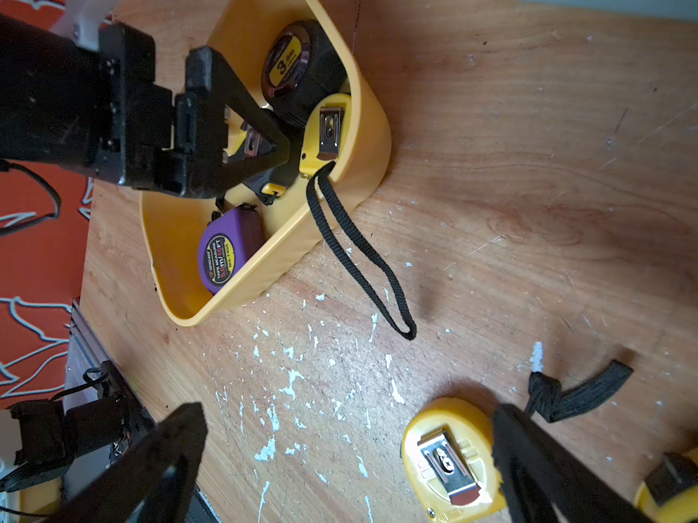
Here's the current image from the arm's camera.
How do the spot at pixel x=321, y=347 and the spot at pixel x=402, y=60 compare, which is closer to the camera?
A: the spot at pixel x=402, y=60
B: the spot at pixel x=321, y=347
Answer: A
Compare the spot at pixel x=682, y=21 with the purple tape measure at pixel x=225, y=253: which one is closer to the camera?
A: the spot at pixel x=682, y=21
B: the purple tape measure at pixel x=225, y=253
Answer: A
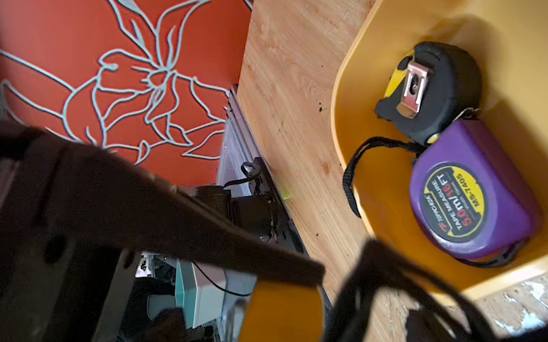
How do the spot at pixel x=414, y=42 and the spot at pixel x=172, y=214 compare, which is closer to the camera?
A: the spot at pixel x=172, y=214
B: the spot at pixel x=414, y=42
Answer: A
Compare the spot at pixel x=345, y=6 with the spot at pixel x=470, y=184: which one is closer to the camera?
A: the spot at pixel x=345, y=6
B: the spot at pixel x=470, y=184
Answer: B
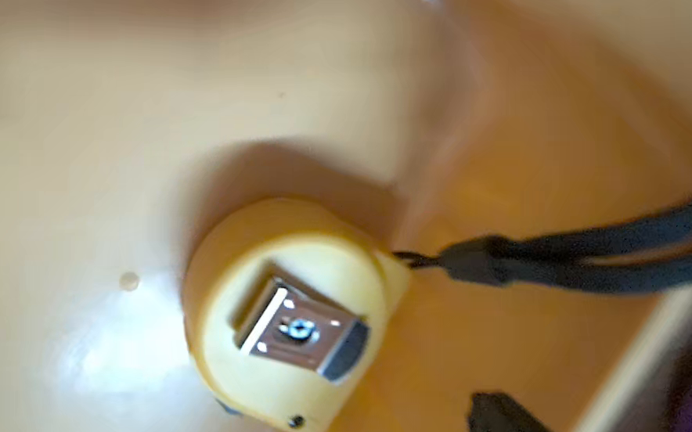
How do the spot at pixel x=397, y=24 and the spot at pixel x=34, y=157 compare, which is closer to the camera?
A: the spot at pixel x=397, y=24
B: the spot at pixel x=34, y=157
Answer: B
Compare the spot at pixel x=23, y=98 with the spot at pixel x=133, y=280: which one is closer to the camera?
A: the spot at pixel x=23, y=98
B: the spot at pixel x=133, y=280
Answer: A
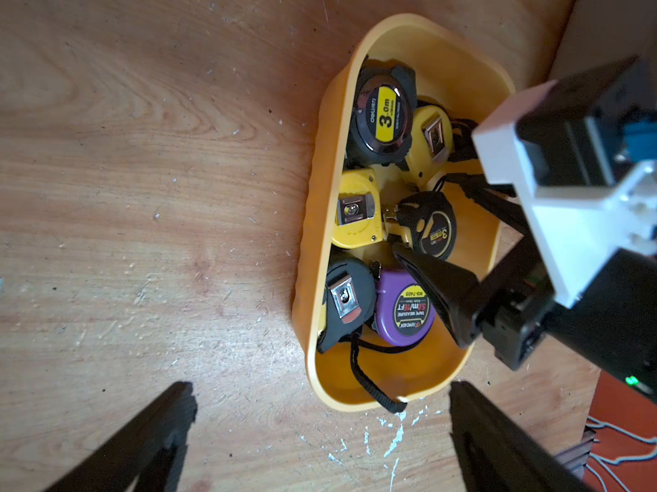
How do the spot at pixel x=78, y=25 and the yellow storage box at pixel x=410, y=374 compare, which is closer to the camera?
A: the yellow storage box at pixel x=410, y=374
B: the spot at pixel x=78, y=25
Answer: B
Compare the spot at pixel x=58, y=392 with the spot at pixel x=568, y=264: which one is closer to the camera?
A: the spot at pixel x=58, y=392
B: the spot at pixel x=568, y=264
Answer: B
